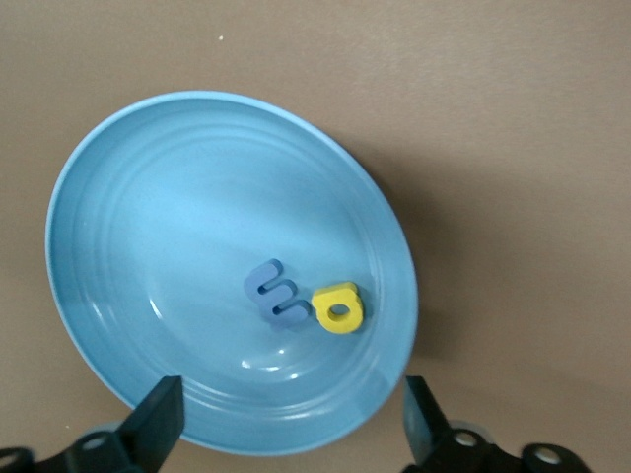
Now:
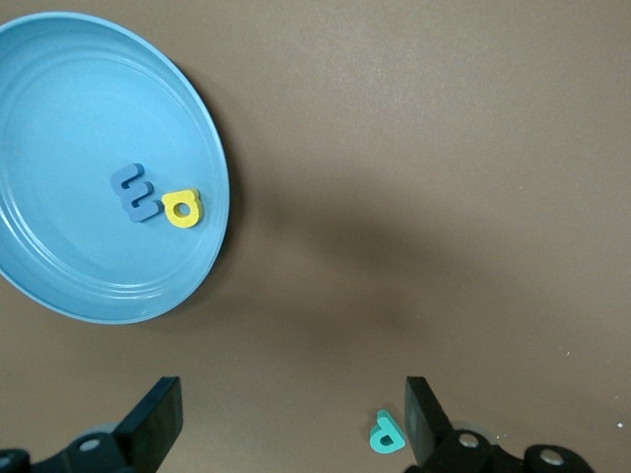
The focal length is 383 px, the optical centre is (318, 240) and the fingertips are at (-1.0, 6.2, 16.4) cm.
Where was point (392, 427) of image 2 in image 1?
out of view
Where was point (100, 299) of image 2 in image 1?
[247, 421]
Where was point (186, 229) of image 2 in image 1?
[347, 334]
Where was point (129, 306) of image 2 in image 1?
[286, 430]
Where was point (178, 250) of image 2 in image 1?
[340, 360]
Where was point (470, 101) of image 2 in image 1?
out of view
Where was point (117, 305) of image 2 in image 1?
[270, 429]
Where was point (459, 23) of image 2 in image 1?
out of view
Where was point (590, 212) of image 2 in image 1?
out of view
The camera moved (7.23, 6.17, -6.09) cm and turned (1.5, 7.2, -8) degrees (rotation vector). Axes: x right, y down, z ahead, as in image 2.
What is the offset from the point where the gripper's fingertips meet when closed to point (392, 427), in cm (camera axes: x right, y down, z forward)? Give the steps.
Same point in image 1: out of view, so can't triangulate
Estimated depth ≈ 28.7 cm
Right of the camera = (x - centre x) · depth / focal length = (392 - 318) · 28.7 / 383 = 5.5 cm
Down from the camera = (y - centre y) · depth / focal length = (427 - 240) · 28.7 / 383 = 14.0 cm
From the fingertips = (right, down, depth) - fingertips = (5.5, 14.0, 28.7) - (-1.0, 6.2, 16.4) = (6.5, 7.8, 12.3) cm
Is that point where the fingertips would close? no
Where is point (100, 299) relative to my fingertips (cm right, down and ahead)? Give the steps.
Same point in image 1: (247, 421)
Lens distortion: small
Without the rotation = (247, 421) rotated by (-1.5, -7.2, 8) degrees = (168, 425)
Parallax in y = 425 - 299 = 126 px
Pixels from centre = 425 - 240 = 185 px
Depth = (focal length · move down - pixels from centre · move ahead) / parallax = (383 · 6.17 - 185 · (-6.09)) / 126 = (2363.11 - (-1126.65)) / 126 = 3489.76 / 126 = 27.7 cm
Right of the camera ≈ -16.0 cm
Down from the camera ≈ 4.3 cm
From the fingertips = (right, down, depth) - fingertips = (-16.0, 4.3, 27.7) - (-1.0, 6.2, 16.4) = (-15.0, -1.9, 11.3) cm
Is that point where the fingertips would close? no
